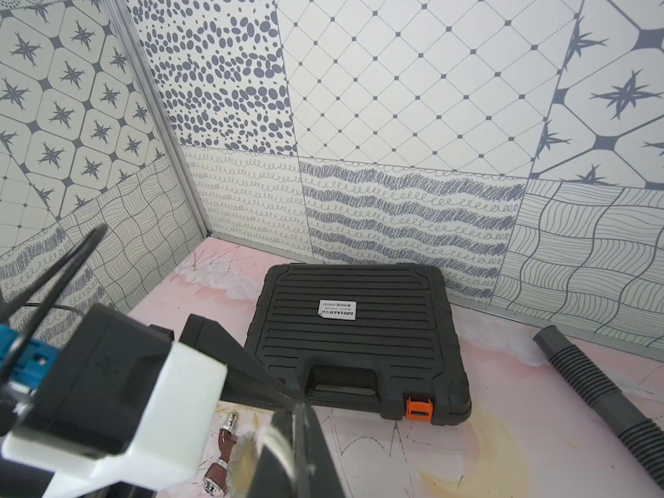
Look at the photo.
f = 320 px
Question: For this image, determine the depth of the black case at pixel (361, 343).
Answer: 546 millimetres

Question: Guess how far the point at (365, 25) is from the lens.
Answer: 488 millimetres

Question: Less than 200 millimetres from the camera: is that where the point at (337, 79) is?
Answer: Nope

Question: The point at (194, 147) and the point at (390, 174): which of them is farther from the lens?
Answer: The point at (194, 147)

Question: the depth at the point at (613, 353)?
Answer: 598 millimetres

